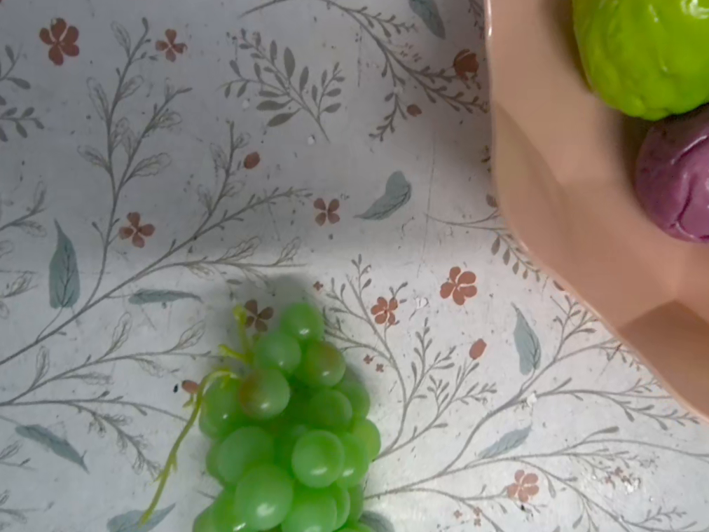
The depth of pixel (x=587, y=237) is 178mm.
Pixel (x=277, y=362) has a depth from the camera of 184mm.
Measured in 3D, the distance from pixel (x=587, y=237) to pixel (x=277, y=362) is 129mm.
Pixel (x=14, y=462) and pixel (x=471, y=181) are 238mm apart.
From the lens, pixel (x=305, y=104) is about 218mm away.
The distance between the camera and pixel (x=437, y=438) comes out to 217mm.
The camera sees pixel (x=464, y=268) at a depth of 215mm.
The image puts pixel (x=471, y=181) at a depth of 214mm.
